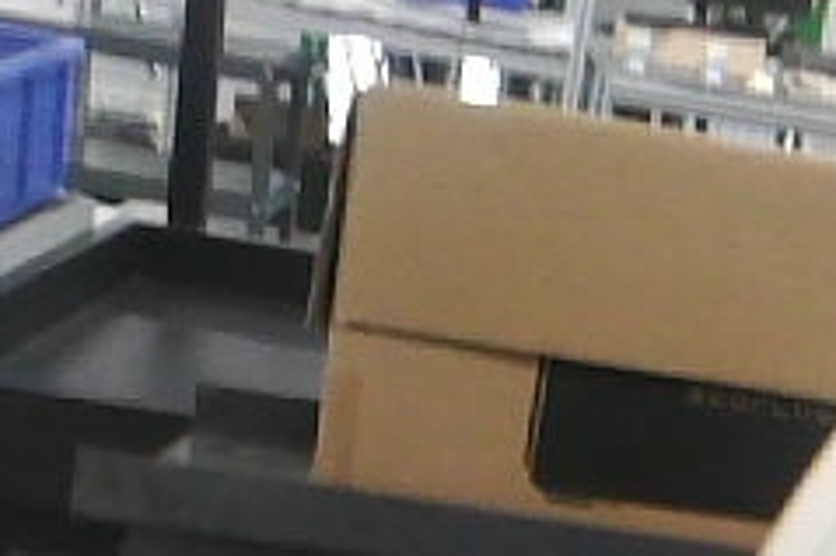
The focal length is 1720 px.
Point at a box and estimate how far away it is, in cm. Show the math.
Position in the image: (610, 323)
Endpoints: (633, 527), (693, 136)
Size in pixels = √((693 - 633)² + (527 - 136)²) = 396 px
Physical size ≈ 21.0 cm
Depth = focal length · physical size / size in pixels = 1720 · 21.0 / 396 = 91.2 cm
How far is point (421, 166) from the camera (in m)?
0.881
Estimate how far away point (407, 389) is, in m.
0.911
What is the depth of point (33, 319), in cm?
156.1
